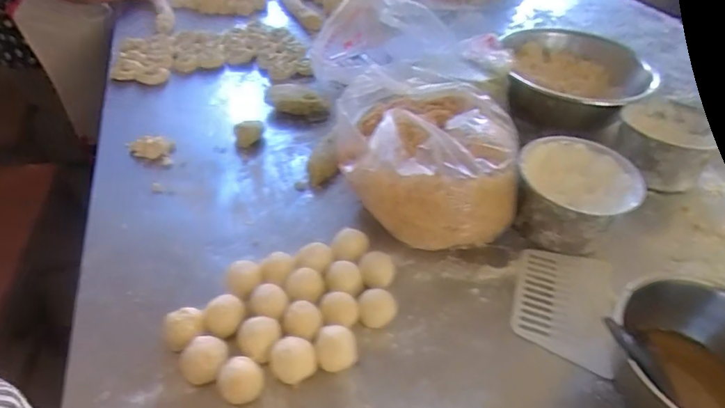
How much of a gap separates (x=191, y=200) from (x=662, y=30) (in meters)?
1.23

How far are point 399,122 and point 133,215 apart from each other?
1.296 feet

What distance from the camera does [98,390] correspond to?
468 millimetres

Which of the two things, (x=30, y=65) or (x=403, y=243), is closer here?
(x=403, y=243)

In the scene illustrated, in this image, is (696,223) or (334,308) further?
(696,223)

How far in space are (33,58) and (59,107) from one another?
0.12 m

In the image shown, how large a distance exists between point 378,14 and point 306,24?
25.1 cm

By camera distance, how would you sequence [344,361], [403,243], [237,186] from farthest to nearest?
[237,186] > [403,243] > [344,361]

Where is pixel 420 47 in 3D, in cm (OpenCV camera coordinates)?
(11.2, -30.2, 90.7)

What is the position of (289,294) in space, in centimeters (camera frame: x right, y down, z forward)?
(-8.4, 10.4, 54.2)

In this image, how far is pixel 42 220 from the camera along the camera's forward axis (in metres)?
1.07

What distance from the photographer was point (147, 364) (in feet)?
1.60

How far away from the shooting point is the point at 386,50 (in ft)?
3.06

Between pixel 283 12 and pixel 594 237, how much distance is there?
884mm

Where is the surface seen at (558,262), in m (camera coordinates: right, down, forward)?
(0.255, 0.077, 0.612)

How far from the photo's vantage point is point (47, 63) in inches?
43.13

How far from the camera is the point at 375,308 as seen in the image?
0.53 m

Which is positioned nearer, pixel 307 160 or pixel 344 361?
pixel 344 361

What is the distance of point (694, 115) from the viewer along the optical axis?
768mm

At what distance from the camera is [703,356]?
49.6 cm

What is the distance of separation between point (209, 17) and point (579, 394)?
1.16m

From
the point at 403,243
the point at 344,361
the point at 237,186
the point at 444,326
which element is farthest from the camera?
the point at 237,186

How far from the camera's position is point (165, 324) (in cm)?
49.6
